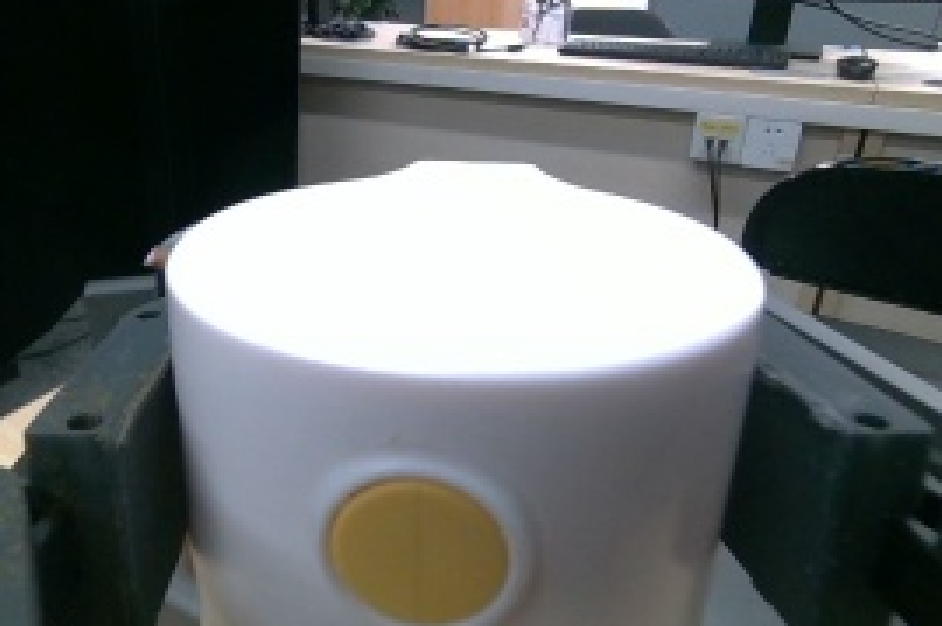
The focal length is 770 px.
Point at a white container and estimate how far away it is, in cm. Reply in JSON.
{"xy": [467, 330], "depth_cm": 6.5}
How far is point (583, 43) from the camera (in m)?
1.649
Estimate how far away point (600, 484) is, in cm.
6.5
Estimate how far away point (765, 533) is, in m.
0.083
